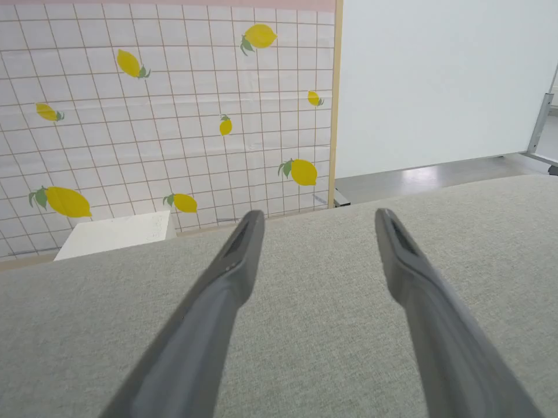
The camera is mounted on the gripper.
Prompt: Between the surface at [37, 356] and the white box near [115, 232], what's the distance, in centimeters?
Response: 57.5

Prompt: How far is the surface at [37, 356] from where the picture was taken, in centimeters?
Response: 18.4

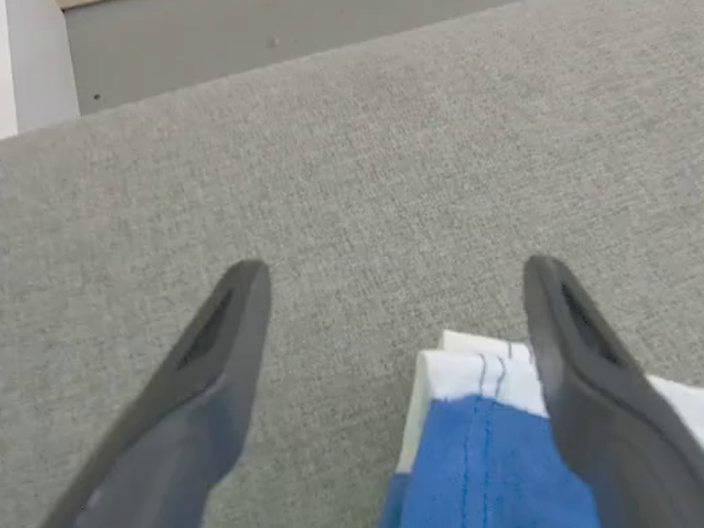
Prompt: Between the floor near [269, 3] and the surface at [523, 117], what's the distance, in centimeters?
Response: 56.5

Prompt: How far is the floor near [269, 3] from where the picture was taken, in centimeters?
Response: 68.3

